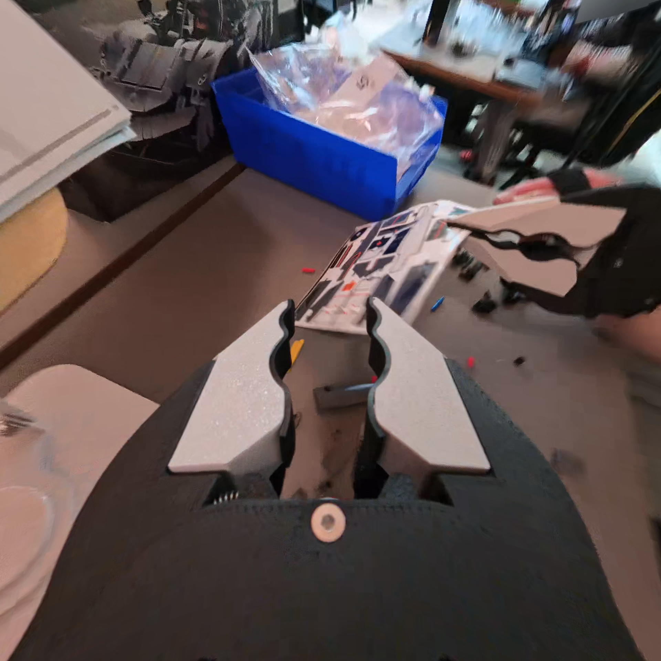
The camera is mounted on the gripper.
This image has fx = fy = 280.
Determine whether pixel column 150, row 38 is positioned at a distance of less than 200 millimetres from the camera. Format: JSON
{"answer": false}
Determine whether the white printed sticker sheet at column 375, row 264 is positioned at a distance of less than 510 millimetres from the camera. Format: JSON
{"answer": true}
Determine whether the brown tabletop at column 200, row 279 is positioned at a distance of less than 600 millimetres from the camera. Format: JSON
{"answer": true}
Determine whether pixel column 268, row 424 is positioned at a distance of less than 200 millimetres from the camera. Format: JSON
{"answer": true}
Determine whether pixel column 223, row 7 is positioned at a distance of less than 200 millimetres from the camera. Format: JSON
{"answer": false}
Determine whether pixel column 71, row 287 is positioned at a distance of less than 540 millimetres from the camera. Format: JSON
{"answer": true}
